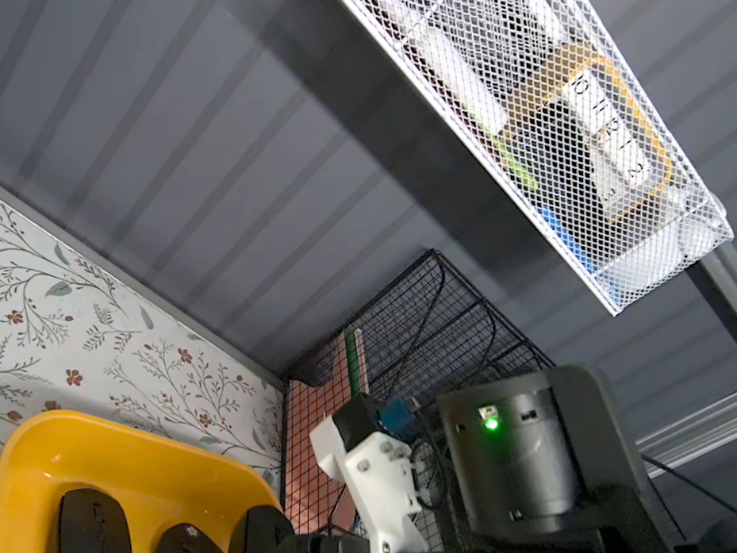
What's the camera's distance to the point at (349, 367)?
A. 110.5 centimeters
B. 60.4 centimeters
B. 60.4 centimeters
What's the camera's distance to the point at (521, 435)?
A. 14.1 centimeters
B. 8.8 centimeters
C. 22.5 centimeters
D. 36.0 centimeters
C. 22.5 centimeters
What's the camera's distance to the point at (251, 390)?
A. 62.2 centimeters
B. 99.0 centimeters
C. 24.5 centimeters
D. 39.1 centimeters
A. 62.2 centimeters
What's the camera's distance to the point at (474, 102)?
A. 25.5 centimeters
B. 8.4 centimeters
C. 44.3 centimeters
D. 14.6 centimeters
C. 44.3 centimeters
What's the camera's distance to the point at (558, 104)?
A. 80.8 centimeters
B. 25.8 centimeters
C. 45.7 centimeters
C. 45.7 centimeters
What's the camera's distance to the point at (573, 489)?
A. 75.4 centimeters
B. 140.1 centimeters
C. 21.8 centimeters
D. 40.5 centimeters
C. 21.8 centimeters
